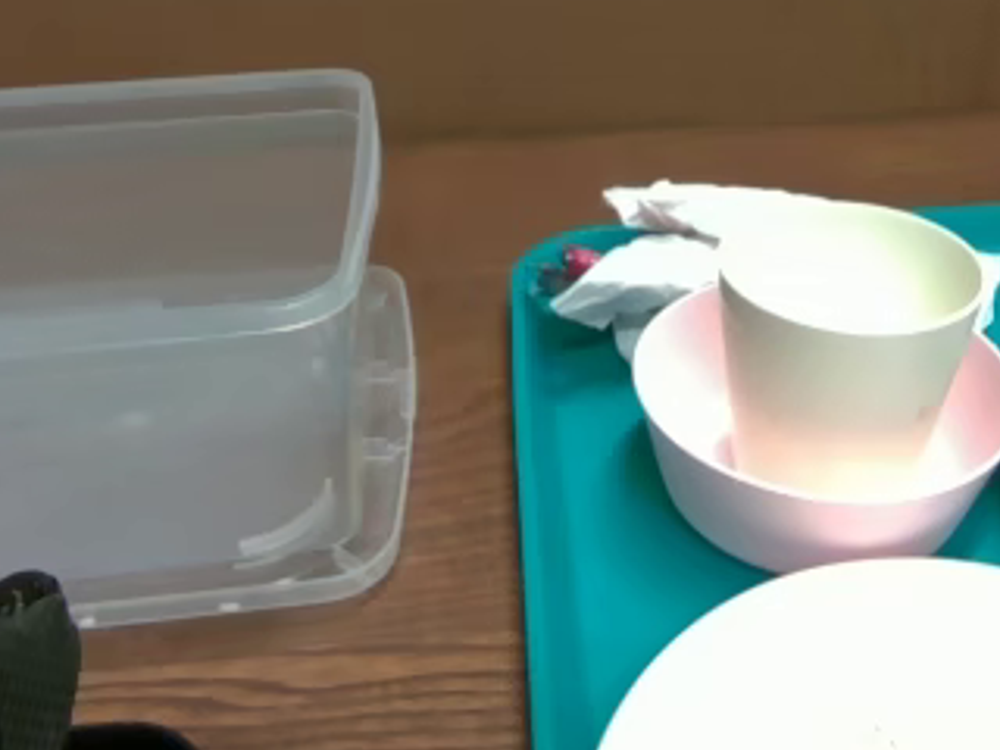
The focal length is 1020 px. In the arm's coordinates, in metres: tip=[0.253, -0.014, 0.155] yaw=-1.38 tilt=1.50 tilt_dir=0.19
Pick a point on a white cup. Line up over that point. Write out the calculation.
White cup: at (851, 279)
Going straight down, the gripper lands: below the image
Gap right in the image: about 0.090 m
Gap up in the image: about 0.216 m
Image right, in the arm's axes = (cos(yaw), sin(yaw)) = (cos(-1.38), sin(-1.38)) = (0.190, -0.982)
Image up, in the arm's axes = (-sin(yaw), cos(yaw)) = (0.982, 0.190)
Move = gap right * image right + gap up * image up = 0.090 * (0.190, -0.982) + 0.216 * (0.982, 0.190) = (0.229, -0.047) m
Target = tip + move = (0.253, -0.014) + (0.229, -0.047) = (0.482, -0.061) m
Distance to move = sqrt(0.229^2 + (-0.047)^2) = 0.234 m
Lined up to begin with (within 0.02 m)? 0.234 >= 0.02, so no
